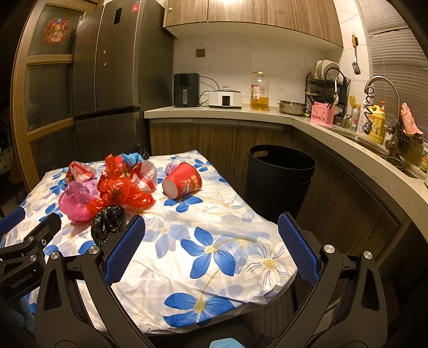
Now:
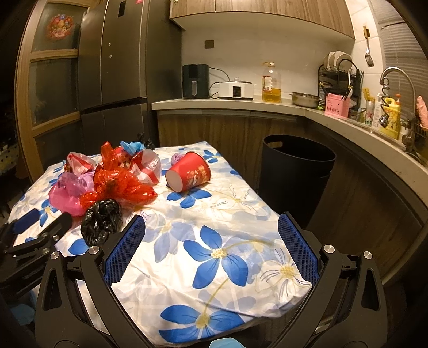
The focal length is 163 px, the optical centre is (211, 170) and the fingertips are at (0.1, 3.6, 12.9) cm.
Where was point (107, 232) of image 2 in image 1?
[114, 234]
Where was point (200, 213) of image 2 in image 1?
[193, 216]
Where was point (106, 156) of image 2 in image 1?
[110, 167]
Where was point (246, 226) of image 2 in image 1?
[232, 227]
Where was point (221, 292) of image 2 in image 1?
[213, 281]
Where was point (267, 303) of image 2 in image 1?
[253, 290]
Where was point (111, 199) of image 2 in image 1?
[117, 205]
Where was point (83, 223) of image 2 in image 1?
[93, 227]
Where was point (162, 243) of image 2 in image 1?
[162, 242]
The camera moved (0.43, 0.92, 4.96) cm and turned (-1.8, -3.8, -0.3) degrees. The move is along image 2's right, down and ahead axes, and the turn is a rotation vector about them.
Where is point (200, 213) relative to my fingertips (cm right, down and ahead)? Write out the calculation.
Same point in image 1: (193, 216)
Lens distortion: small
Without the rotation = (193, 216) rotated by (1.8, 3.8, 0.3) degrees = (204, 210)
Parallax in x = 204 - 200 = 4 px, too small to triangulate
Depth by eye ~ 28.6 cm
Right of the camera ~ -2.1 cm
Down from the camera ~ 7.7 cm
Offset = (right, down, depth) - fingertips = (-2.1, 7.7, 28.6) - (0.1, 3.6, 12.9) = (-2.2, 4.1, 15.7) cm
Between the fingers? no
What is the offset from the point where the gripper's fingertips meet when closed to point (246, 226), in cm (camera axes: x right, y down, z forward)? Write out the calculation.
Same point in image 1: (232, 227)
Lens distortion: small
Without the rotation = (232, 227) rotated by (1.8, 3.8, 0.3) degrees = (243, 222)
Parallax in y = 222 - 226 = -4 px, too small to triangulate
Depth by eye ~ 24.9 cm
Right of the camera ~ 5.5 cm
Down from the camera ~ 9.2 cm
Offset = (right, down, depth) - fingertips = (5.5, 9.2, 24.9) - (0.1, 3.6, 12.9) = (5.4, 5.6, 12.0) cm
Between the fingers? no
